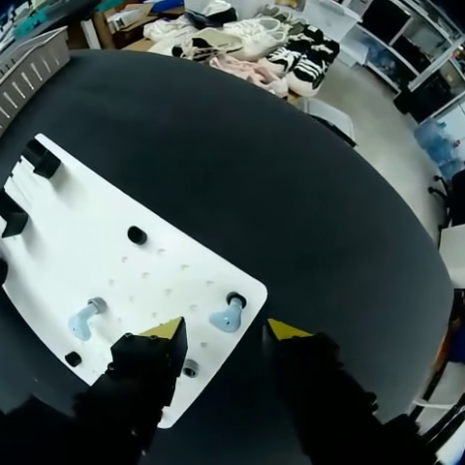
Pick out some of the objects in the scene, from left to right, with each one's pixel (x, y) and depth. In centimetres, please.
- light blue plastic part: [78, 324]; 9.4 cm
- light blue plastic part: [229, 321]; 10.4 cm
- pink cloth: [257, 74]; 38.8 cm

